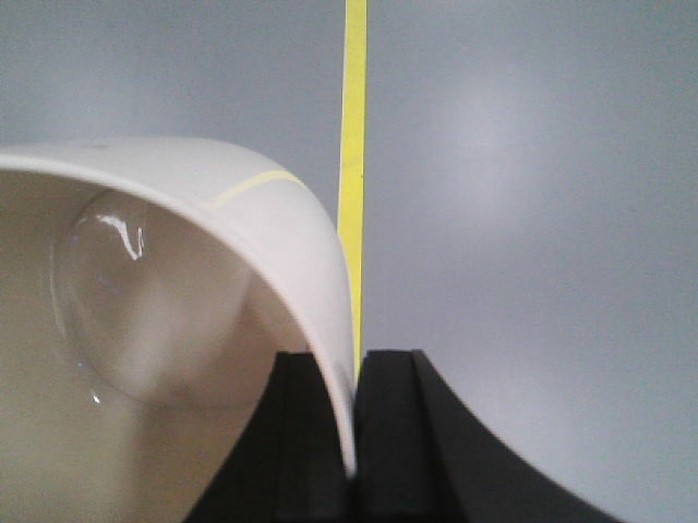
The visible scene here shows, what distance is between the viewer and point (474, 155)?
4.131ft

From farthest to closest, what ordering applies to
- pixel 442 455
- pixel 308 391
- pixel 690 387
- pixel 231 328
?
pixel 690 387 > pixel 231 328 > pixel 308 391 > pixel 442 455

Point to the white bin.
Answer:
(164, 272)

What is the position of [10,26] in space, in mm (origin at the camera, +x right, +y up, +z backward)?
(-929, 599, -1492)

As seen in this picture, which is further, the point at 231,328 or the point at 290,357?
the point at 231,328

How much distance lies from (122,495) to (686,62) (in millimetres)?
1564

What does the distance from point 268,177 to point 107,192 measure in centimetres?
6.8

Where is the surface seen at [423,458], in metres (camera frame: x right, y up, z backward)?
(0.011, -0.033, -0.083)

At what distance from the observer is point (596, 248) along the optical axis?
1.151 metres

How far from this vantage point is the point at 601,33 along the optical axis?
4.564 feet

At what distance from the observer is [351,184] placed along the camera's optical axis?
124.1 cm

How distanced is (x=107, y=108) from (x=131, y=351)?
1.339m

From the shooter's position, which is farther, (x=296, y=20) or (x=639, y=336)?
(x=296, y=20)

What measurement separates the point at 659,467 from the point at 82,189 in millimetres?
1137

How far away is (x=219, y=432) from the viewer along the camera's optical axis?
199mm

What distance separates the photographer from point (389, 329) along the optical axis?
110.3 centimetres

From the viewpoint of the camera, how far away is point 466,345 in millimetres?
1083

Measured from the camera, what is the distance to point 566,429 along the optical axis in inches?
40.20
